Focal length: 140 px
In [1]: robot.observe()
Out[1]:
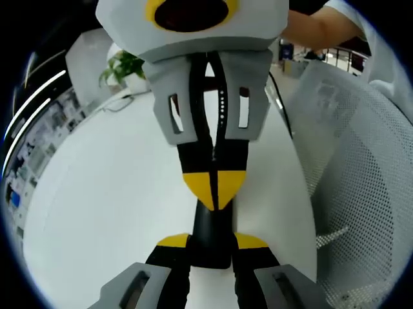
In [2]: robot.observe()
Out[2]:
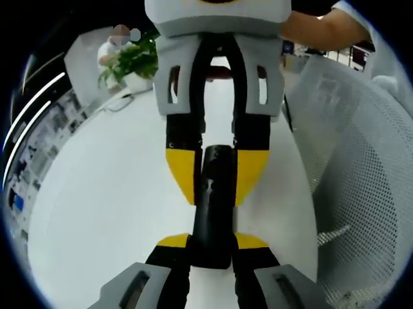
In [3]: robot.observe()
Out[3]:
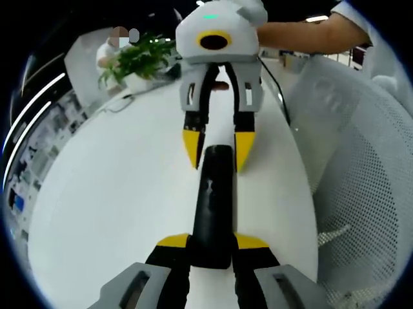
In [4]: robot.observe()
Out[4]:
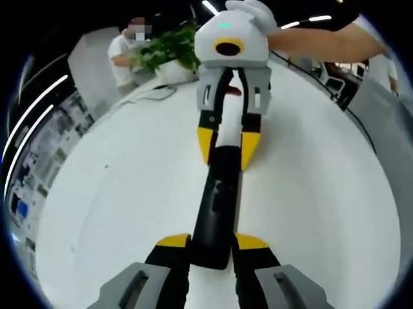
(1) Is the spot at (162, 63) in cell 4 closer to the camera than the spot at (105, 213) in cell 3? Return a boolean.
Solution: false
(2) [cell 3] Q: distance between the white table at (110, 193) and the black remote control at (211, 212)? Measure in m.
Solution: 0.183 meters
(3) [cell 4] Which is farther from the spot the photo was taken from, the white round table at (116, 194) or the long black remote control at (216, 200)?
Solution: the white round table
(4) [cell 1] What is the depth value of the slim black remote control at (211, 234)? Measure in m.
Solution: 0.115 meters
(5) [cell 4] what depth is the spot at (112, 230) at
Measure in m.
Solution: 0.145 meters
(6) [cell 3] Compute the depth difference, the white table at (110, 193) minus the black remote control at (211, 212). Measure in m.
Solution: 0.055 meters
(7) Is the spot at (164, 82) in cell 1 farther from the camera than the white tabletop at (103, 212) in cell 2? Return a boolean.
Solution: false
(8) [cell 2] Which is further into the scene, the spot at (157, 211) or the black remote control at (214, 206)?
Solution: the spot at (157, 211)
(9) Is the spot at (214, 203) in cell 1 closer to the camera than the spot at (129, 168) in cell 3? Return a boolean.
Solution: true
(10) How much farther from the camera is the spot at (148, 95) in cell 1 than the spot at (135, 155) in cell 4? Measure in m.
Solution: 0.271 meters
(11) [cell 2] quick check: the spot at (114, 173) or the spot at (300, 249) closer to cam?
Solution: the spot at (300, 249)
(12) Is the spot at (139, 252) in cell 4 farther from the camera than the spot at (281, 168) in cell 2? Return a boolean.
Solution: false
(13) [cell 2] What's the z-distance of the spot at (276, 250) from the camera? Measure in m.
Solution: 0.106 meters
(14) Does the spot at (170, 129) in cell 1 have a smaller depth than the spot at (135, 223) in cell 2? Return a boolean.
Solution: true
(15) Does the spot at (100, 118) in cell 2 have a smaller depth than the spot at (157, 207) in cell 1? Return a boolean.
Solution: false
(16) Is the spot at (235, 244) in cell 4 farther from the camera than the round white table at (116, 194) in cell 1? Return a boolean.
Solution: false
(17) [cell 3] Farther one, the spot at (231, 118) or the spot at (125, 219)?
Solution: the spot at (231, 118)
